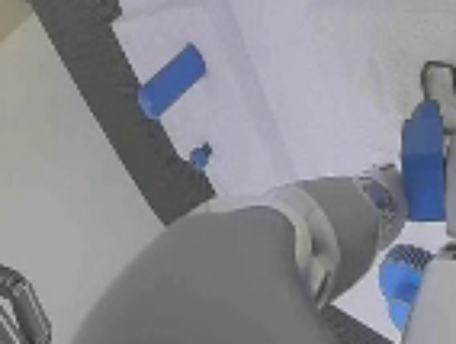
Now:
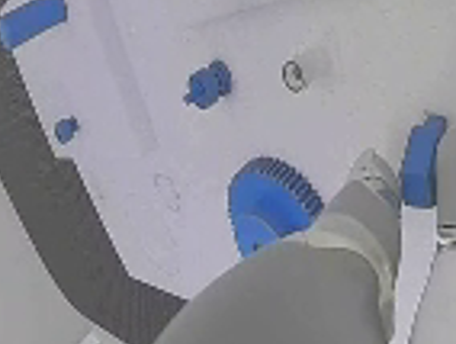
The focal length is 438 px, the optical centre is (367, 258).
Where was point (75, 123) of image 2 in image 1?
[210, 151]
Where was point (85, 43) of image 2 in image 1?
[225, 94]
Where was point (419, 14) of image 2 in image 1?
out of view
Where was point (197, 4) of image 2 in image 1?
[369, 125]
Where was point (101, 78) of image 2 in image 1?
[243, 129]
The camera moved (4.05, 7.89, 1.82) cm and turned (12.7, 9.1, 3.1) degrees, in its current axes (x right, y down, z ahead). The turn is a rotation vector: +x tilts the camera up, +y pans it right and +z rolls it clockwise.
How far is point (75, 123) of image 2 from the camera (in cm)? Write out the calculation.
Same point in image 1: (210, 151)
Lens distortion: too large to triangulate
Estimated depth ≈ 24.5 cm
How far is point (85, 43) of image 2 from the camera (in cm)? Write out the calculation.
Same point in image 1: (225, 94)
Lens distortion: too large to triangulate
Estimated depth ≈ 20.1 cm
